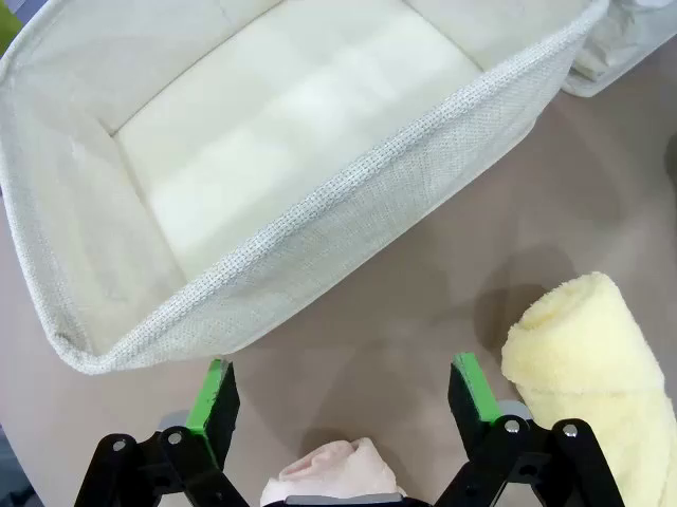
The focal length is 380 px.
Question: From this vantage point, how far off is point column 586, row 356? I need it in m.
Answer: 0.152 m

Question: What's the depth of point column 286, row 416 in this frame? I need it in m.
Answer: 0.236 m

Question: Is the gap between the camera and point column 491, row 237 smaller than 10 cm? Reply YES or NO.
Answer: NO

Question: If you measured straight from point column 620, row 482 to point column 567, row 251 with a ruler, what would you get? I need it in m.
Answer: 0.153 m

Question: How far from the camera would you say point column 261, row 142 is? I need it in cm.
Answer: 25.7 cm

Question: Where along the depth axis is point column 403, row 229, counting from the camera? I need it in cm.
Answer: 22.8 cm

